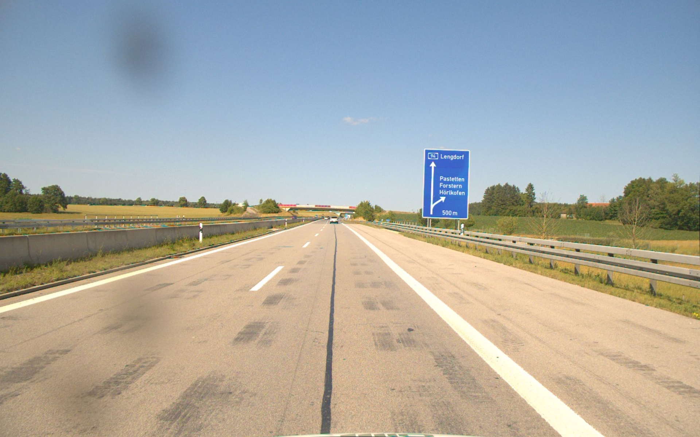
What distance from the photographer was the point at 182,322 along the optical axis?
28.6 feet

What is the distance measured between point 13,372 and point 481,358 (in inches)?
193

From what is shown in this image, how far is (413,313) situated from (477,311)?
45.5 inches

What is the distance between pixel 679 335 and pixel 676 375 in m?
2.30

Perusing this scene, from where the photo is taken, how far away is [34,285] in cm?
1277

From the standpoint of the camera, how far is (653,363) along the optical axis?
6386 millimetres

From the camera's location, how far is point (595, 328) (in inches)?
334

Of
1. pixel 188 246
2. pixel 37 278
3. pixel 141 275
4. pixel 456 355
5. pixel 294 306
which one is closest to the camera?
pixel 456 355

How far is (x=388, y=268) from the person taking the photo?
1807cm

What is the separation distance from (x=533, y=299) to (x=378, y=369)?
630 centimetres

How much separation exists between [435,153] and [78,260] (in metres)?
36.6

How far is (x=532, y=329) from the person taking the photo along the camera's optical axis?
8364 mm

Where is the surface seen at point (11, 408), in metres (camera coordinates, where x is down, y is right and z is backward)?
(1.51, -2.81, -4.81)

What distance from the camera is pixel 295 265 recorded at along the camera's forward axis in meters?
19.1

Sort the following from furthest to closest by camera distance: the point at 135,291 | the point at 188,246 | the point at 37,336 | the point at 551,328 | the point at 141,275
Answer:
the point at 188,246 → the point at 141,275 → the point at 135,291 → the point at 551,328 → the point at 37,336

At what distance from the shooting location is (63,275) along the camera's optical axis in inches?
554

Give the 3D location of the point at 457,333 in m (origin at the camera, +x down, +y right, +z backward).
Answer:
(1.54, 1.38, -8.00)

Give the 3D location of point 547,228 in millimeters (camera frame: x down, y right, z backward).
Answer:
(1366, 20204, -62222)

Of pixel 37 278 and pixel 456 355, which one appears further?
pixel 37 278

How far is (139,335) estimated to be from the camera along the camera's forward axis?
778 cm

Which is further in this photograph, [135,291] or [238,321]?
[135,291]

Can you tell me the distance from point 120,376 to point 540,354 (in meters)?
4.58

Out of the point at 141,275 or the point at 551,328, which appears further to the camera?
the point at 141,275
